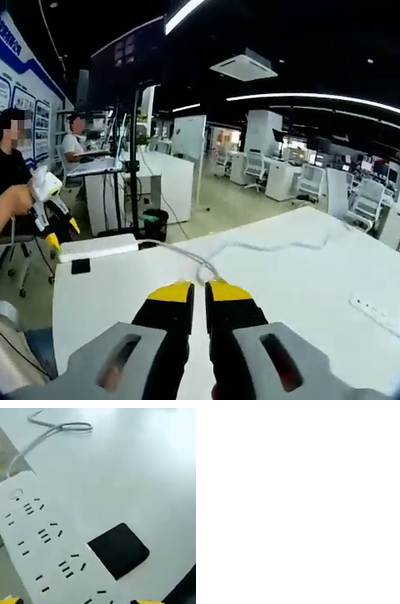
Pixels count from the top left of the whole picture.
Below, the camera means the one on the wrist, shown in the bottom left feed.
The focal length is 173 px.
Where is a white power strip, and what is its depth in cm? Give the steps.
Pixel: (54, 571)
Edges: (23, 583), (82, 540)
Apparent size = sqrt((82 - 23)^2 + (583 - 540)^2) = 73 px
Physical size ≈ 6.9 cm
Distance = focal length * physical size / apparent size = 173 * 6.9 / 73 = 16.4 cm
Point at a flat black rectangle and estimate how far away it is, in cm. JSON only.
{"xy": [117, 550], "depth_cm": 17.5}
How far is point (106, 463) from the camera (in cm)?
27.1
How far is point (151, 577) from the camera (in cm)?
15.8
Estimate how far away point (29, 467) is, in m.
0.264
